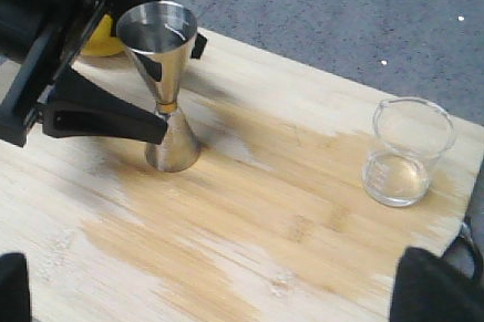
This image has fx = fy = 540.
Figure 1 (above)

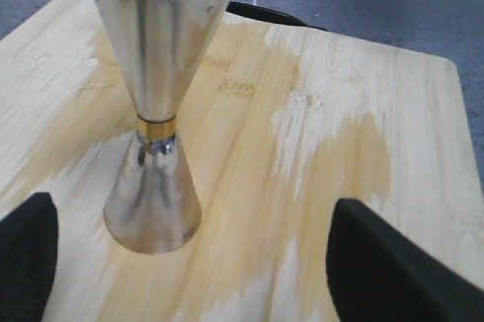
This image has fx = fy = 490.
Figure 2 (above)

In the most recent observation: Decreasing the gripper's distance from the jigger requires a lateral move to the left.
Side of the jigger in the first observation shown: left.
